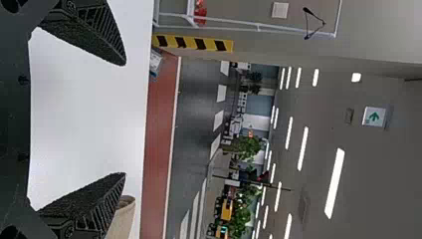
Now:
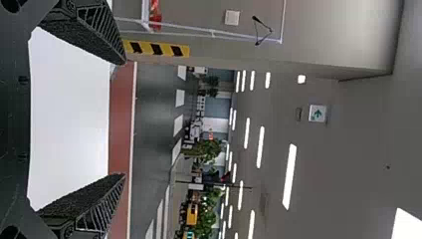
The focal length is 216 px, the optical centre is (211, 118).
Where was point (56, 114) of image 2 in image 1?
[93, 106]
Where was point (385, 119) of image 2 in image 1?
out of view
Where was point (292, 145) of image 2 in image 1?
[339, 150]
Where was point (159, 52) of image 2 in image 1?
[203, 47]
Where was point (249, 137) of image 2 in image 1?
[291, 138]
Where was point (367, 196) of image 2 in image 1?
out of view
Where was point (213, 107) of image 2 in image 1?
[255, 103]
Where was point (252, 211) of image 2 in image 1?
[289, 214]
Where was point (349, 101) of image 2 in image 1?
[418, 104]
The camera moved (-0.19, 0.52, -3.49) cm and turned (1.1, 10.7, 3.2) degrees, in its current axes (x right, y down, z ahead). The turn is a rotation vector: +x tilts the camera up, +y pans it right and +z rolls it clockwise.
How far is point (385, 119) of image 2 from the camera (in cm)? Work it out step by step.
Match in image 1: out of view, so can't triangulate
Depth by eye ≈ 201.7 cm
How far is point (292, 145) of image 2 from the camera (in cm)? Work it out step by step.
Match in image 1: (339, 150)
Lens distortion: small
Corrected for the turn = (339, 150) rotated by (-1.1, -10.7, -3.2) degrees = (291, 146)
Parallax in x = 291 - 292 = -1 px, too small to triangulate
Depth by eye ≈ 409.2 cm
